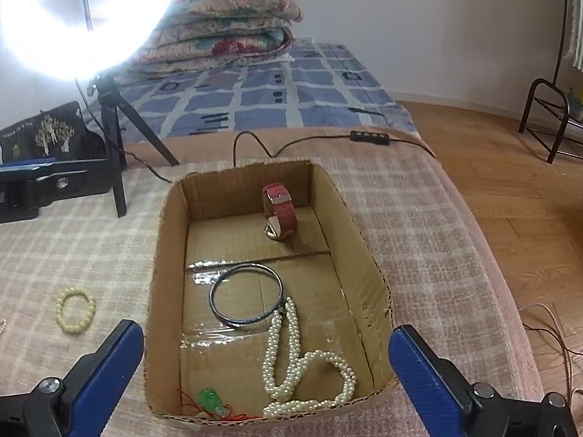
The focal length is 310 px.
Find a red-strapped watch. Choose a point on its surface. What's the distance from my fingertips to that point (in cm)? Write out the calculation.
Where the fingertips would meet: pixel (266, 318), depth: about 12.9 cm
Red-strapped watch: pixel (278, 209), depth: about 29.2 cm
Forward = object depth - fingertip depth = 29.2 - 12.9 = 16.3 cm
Right of the fingertips: about 1.4 cm
Down from the fingertips: about -6.1 cm
Straight-line distance = sqrt(forward^2 + right^2 + down^2) = sqrt(16.3^2 + 1.4^2 + (-6.1)^2) = 17.5 cm
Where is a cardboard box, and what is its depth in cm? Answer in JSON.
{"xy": [212, 220], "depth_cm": 36.4}
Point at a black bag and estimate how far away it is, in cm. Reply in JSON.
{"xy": [58, 133], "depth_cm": 41.6}
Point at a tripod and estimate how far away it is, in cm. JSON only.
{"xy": [110, 99], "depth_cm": 35.1}
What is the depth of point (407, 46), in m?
1.227
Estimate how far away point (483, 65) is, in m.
1.189
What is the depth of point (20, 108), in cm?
60.2
